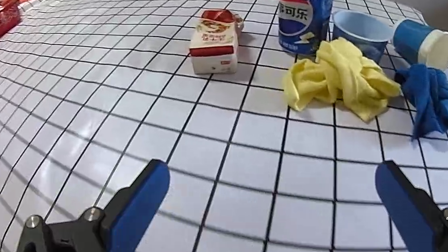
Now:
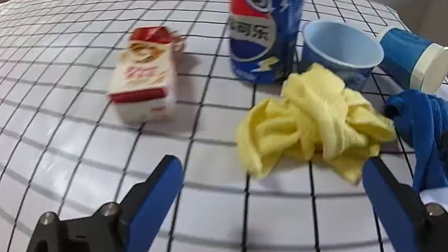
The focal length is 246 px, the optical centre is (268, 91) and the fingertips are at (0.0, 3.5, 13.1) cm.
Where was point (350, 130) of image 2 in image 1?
[363, 79]
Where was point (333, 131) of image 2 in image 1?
[349, 76]
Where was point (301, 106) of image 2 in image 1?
[328, 59]
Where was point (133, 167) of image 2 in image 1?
[203, 101]
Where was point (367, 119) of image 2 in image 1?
[377, 76]
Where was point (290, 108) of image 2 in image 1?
[320, 62]
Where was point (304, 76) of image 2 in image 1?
[332, 42]
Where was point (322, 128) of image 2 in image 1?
[341, 74]
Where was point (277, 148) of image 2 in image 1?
[311, 89]
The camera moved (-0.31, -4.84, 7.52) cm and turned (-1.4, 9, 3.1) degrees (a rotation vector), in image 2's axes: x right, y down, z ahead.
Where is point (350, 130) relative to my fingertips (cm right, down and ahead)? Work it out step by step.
In image 1: (363, 79)
Lens distortion: small
Corrected for the turn = (363, 79) rotated by (1.4, -9, -3.1) degrees = (320, 70)
Shift in y = 70 - 130 = -60 px
Pixels from centre = 70 - 91 = -21 px
Depth = (focal length × move down - pixels from centre × move ahead) / shift = (246 × (-4.84) - (-21) × 7.52) / (-60) = (-1190.64 - (-157.92)) / (-60) = -1032.72 / (-60) = 17.2 cm
Right of the camera ≈ 6.0 cm
Down from the camera ≈ 2.8 cm
From the fingertips = (right, down, depth) - fingertips = (6.0, 2.8, 17.2) - (0.0, 3.5, 13.1) = (6.0, -0.7, 4.1) cm
Would closing now pinch that exact spot? no
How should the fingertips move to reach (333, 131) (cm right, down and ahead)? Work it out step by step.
In image 1: (349, 76)
Lens distortion: small
Corrected for the turn = (349, 76) rotated by (1.4, -9, -3.1) degrees = (307, 67)
Shift in y = 67 - 131 = -64 px
Pixels from centre = 67 - 91 = -24 px
Depth = (focal length × move down - pixels from centre × move ahead) / shift = (246 × (-4.84) - (-24) × 7.52) / (-64) = (-1190.64 - (-180.48)) / (-64) = -1010.16 / (-64) = 15.8 cm
Right of the camera = (x - centre x) × depth / focal length = (333 - 268) × 15.8 / 246 = 4.2 cm
Down from the camera = (y - centre y) × depth / focal length = (131 - 91) × 15.8 / 246 = 2.6 cm
From the fingertips = (right, down, depth) - fingertips = (4.2, 2.6, 15.8) - (0.0, 3.5, 13.1) = (4.2, -0.9, 2.7) cm
Would closing now pinch that exact spot? no
